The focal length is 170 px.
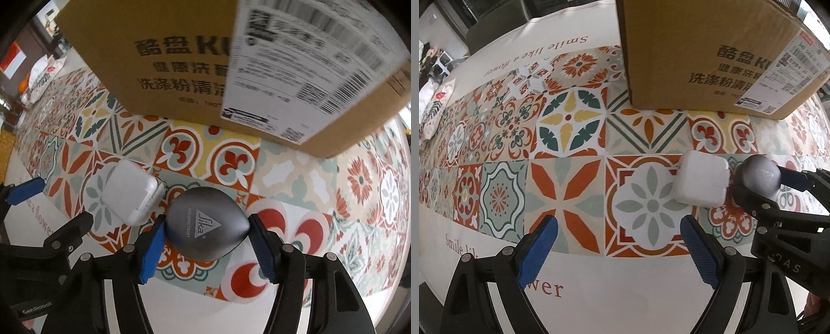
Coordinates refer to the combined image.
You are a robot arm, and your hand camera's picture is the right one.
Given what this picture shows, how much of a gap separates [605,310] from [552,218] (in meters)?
0.117

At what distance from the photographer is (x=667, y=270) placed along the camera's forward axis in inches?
5.18

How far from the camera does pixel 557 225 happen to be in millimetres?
109

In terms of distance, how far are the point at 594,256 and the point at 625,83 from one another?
7.72 inches

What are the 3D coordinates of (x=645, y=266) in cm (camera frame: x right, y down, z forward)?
(2.0, 9.1, 13.5)

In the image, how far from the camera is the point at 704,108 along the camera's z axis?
16.4cm

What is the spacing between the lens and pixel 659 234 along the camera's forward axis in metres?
0.142

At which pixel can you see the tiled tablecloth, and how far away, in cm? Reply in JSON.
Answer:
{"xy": [512, 148], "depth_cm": 18.0}

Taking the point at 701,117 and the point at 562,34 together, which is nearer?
the point at 701,117

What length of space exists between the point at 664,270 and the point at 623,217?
0.214 ft

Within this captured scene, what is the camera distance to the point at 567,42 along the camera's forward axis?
236 millimetres

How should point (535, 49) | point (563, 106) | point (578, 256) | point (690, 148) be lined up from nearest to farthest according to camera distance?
point (578, 256), point (690, 148), point (563, 106), point (535, 49)

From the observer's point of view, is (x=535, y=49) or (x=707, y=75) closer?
(x=707, y=75)

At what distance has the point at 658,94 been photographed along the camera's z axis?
0.146 meters

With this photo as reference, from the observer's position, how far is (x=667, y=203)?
14.9cm

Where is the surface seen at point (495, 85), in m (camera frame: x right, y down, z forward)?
(-0.254, -0.165, 0.228)

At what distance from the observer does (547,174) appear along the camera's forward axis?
16.6 cm

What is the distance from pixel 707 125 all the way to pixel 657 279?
16.8cm
